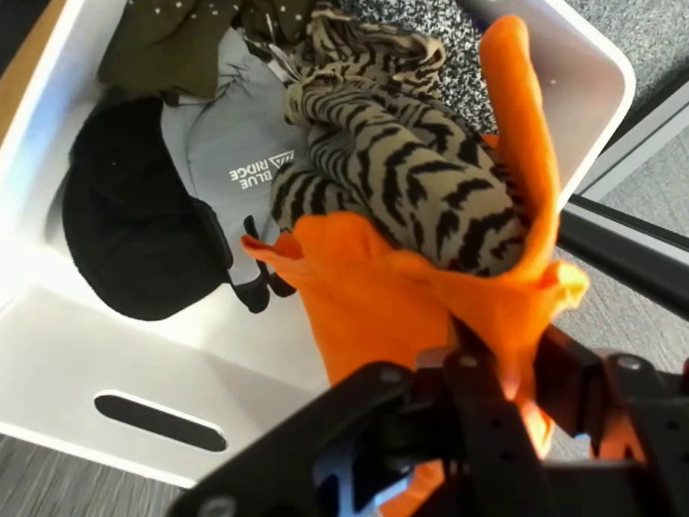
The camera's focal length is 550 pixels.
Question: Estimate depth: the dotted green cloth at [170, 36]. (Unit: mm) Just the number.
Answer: 375

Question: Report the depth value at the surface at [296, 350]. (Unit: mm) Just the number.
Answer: 535

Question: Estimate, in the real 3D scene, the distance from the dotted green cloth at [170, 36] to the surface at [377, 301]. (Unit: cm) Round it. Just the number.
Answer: 28

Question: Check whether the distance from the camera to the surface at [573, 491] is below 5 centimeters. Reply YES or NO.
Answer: NO

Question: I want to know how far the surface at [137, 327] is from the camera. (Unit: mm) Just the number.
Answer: 497

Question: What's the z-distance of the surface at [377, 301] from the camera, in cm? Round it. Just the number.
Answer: 18

